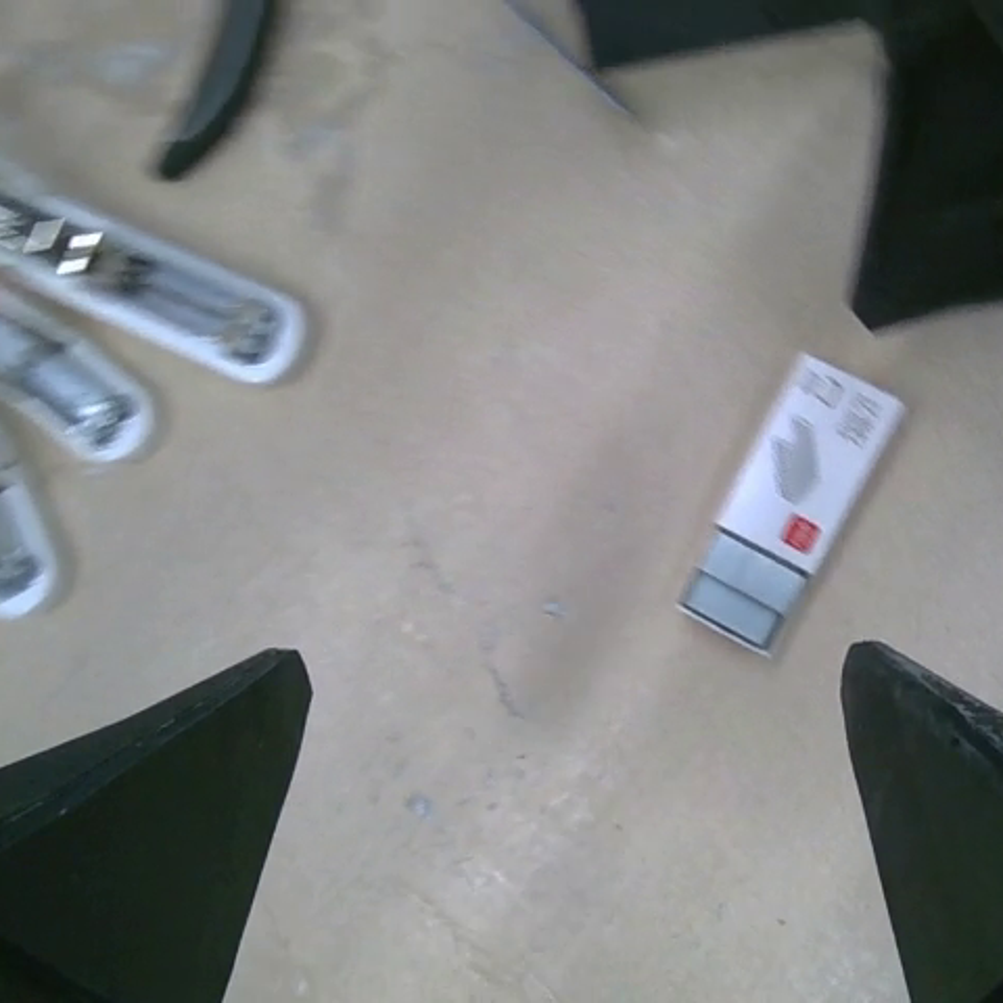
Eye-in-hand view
What depth does the camera see the small white box located at [832, 423] at?
approx. 247 millimetres
Compared to 20 millimetres, is the small white box located at [832, 423] wider? (Y/N)
Y
The length of the small white box located at [832, 423] is what?
approx. 80 millimetres
